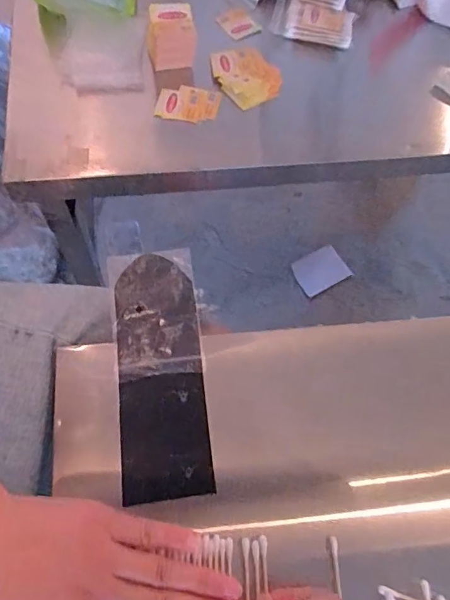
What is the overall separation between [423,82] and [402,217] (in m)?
0.498

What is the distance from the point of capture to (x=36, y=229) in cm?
82.5

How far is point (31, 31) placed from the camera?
503 mm

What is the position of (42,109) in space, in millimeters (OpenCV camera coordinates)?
(-178, -186, 457)

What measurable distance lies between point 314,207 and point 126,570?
2.859ft

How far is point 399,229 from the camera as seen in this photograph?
1.026 meters

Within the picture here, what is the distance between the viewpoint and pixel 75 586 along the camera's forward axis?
0.260m

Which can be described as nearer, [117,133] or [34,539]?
[34,539]

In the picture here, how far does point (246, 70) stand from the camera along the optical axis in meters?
0.495

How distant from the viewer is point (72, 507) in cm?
28.0

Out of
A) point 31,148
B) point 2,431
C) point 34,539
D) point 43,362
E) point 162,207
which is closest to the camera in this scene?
point 34,539

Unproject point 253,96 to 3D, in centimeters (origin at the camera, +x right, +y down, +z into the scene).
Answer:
(3.0, -20.9, 48.3)

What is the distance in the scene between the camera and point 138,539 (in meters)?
0.284

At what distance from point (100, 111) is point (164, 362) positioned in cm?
27.6

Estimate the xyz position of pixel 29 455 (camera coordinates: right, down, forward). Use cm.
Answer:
(-13.1, 10.5, 31.5)

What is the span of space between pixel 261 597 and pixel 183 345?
0.167 meters

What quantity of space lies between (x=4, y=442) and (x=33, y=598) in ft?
0.314

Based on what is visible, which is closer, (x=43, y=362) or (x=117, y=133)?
(x=43, y=362)

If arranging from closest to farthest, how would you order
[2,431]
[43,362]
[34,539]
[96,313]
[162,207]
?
[34,539] < [2,431] < [43,362] < [96,313] < [162,207]

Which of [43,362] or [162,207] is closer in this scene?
[43,362]

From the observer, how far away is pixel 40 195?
17.64 inches

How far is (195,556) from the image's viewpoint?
292 millimetres

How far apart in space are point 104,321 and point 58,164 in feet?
0.521
